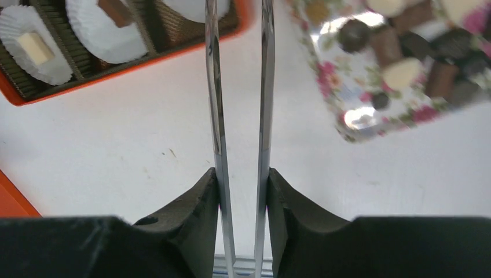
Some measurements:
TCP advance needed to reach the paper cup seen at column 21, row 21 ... 22.7 centimeters
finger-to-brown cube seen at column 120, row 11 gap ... 24.2 centimeters
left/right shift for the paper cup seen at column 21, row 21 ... left by 27.6 centimeters
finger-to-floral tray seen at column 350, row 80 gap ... 19.9 centimeters
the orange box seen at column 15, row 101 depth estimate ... 31.6 centimeters
